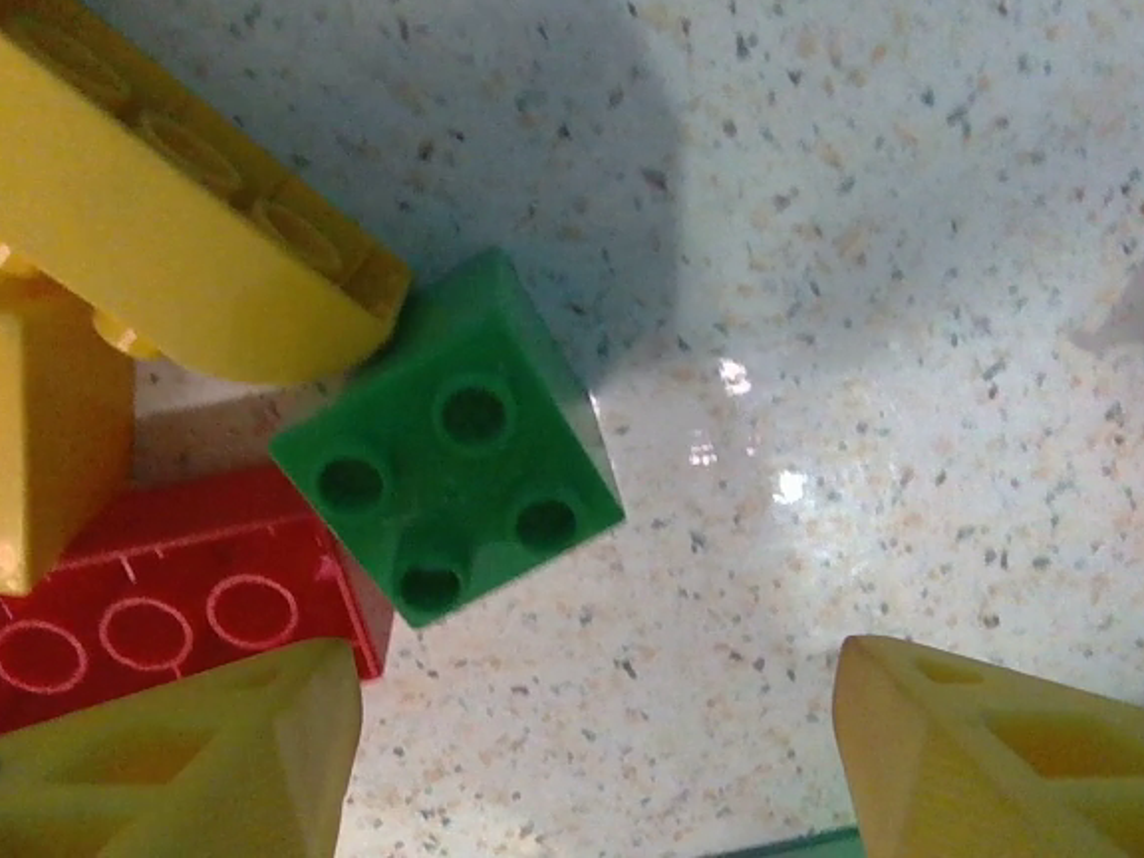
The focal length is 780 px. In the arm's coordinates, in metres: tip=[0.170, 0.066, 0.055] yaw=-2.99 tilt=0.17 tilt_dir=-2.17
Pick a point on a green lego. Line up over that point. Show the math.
Green lego: pixel (455, 469)
Where the gripper would land: (564, 498)
Offset right in the image ≈ -0.015 m
Offset up in the image ≈ 0.025 m
Image right, in the arm's axes = (cos(yaw), sin(yaw)) = (cos(-2.99), sin(-2.99)) = (-0.989, -0.151)
Image up, in the arm's axes = (-sin(yaw), cos(yaw)) = (0.151, -0.989)
Move = offset right × image right + offset up × image up = -0.015 × (-0.989, -0.151) + 0.025 × (0.151, -0.989) = (0.019, -0.022) m
Target = tip + move = (0.170, 0.066) + (0.019, -0.022) = (0.189, 0.044) m
Distance to move = √(0.019² + (-0.022)²) = 0.029 m
Lined up already (within 0.02 m)? 0.029 ≥ 0.02, so no
